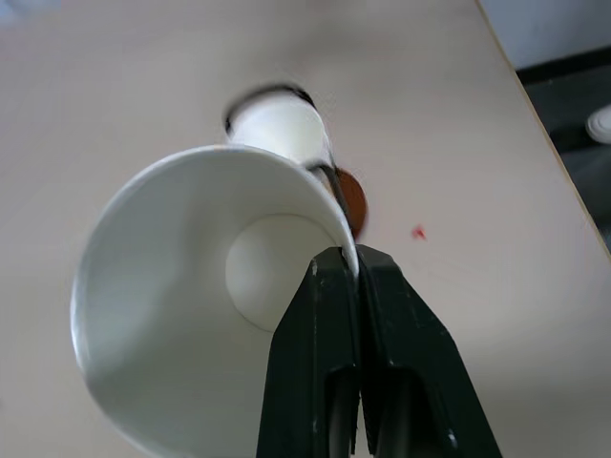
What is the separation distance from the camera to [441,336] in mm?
63

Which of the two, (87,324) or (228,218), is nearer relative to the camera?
(87,324)

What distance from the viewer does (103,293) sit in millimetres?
96

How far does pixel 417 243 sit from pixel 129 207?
0.913 feet

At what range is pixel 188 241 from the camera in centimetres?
12.6

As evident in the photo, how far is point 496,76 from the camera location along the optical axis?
1.292ft

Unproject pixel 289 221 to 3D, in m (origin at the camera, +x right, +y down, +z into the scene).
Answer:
(-0.006, -0.003, 0.140)

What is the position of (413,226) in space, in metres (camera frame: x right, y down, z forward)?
(0.098, -0.002, 0.340)

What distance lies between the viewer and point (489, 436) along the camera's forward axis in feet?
0.181

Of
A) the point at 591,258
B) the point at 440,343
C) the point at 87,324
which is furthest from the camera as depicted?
the point at 591,258

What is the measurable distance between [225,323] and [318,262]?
0.070 meters

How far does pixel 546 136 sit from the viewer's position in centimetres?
35.5

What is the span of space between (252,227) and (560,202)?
30.3cm

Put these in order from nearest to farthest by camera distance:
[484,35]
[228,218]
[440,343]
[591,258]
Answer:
[440,343] → [228,218] → [591,258] → [484,35]

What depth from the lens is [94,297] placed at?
9.4 centimetres

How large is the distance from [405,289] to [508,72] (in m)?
0.414

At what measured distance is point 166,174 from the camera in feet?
0.294

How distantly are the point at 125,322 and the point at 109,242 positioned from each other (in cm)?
2.3

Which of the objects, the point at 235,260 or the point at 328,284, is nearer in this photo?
the point at 328,284

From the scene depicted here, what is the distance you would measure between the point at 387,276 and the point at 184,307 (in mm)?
77

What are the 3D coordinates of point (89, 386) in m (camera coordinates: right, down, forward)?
(-0.049, 0.036, 0.085)

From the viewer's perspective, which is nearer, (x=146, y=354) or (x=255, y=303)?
(x=146, y=354)

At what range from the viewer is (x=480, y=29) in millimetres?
426
